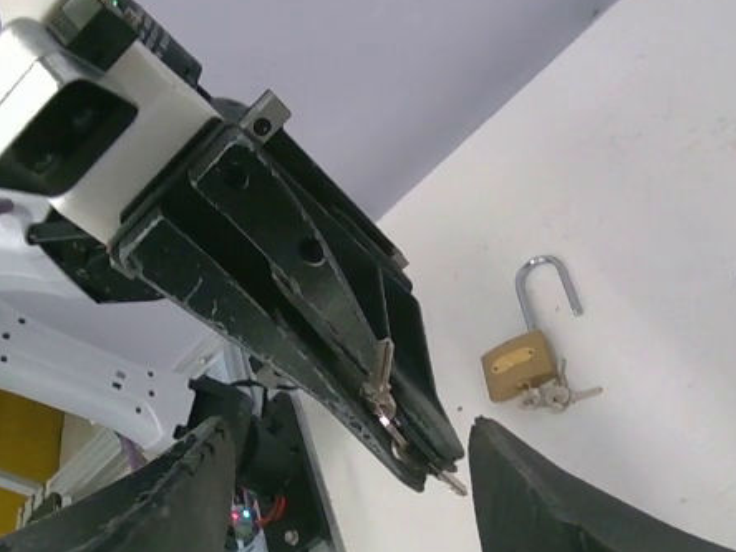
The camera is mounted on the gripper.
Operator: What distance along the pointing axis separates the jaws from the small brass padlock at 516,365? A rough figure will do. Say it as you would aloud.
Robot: Two hundred forty-five millimetres.
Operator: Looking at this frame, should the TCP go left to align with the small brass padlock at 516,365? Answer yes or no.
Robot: No.
